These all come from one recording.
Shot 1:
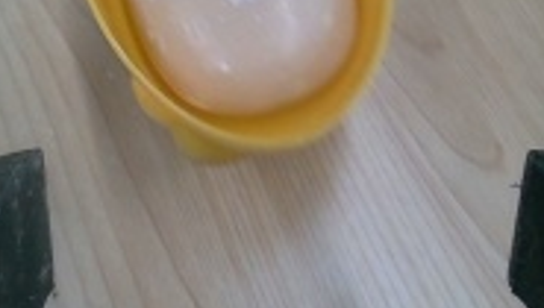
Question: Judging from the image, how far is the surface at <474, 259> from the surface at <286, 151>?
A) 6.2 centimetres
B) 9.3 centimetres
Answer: A

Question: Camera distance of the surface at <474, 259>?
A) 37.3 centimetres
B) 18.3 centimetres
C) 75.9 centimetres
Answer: B

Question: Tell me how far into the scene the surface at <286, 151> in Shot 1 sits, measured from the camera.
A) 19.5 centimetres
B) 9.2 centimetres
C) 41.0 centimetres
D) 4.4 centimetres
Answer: A

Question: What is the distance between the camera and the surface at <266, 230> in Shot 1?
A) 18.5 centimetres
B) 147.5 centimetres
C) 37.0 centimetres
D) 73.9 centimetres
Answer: A

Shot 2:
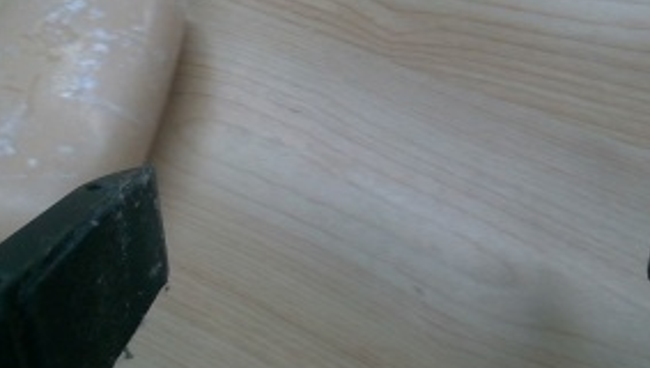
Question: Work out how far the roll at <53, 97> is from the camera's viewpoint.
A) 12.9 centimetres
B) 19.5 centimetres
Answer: A

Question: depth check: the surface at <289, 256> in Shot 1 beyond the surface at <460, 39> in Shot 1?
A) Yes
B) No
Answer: B

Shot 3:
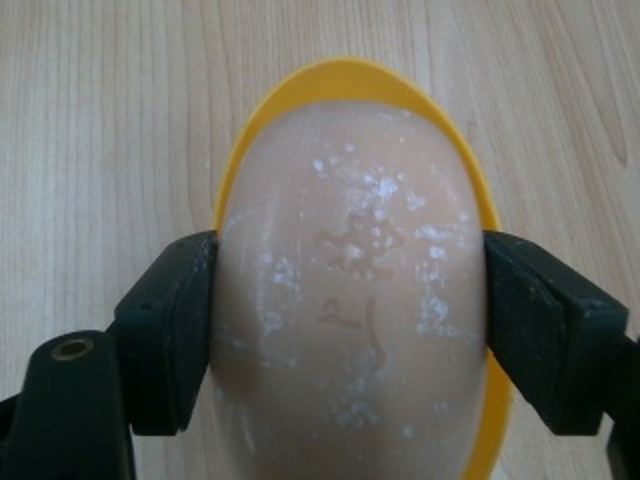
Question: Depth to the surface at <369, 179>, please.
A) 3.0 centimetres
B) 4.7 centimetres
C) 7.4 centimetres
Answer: C

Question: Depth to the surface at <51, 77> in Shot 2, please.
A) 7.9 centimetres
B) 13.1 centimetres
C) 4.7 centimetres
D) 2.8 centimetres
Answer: B

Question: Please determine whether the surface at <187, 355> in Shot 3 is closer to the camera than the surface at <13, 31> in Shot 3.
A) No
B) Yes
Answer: B

